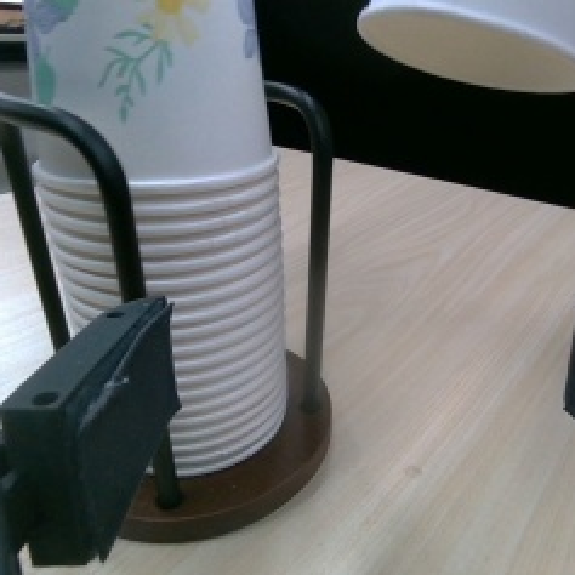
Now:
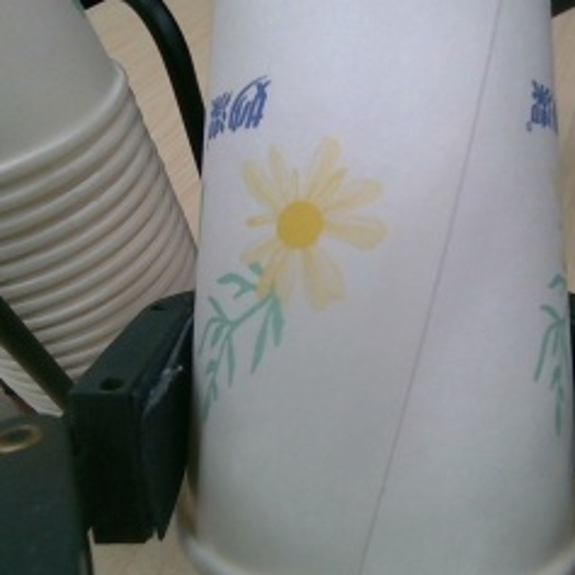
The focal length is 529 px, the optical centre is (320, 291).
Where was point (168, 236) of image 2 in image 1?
[270, 287]
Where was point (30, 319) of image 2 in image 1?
hidden
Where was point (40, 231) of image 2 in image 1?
[188, 241]
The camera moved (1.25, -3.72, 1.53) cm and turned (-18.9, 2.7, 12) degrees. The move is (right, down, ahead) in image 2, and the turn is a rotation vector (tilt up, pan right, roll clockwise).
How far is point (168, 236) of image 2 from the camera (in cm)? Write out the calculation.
Same point in image 1: (270, 287)
Lens distortion: small
Corrected for the turn = (270, 287) rotated by (18.9, -2.7, -12) degrees = (222, 120)
Shift in y = 120 - 236 = -116 px
Pixels from centre = 120 - 291 = -171 px
Depth = (focal length * move down - pixels from centre * move ahead) / shift = (529 * (-3.72) - (-171) * 1.53) / (-116) = (-1967.88 - (-261.63)) / (-116) = -1706.25 / (-116) = 14.7 cm
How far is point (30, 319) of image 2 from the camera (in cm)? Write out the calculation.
Same point in image 1: hidden, so can't triangulate
Depth by eye: about 12.8 cm
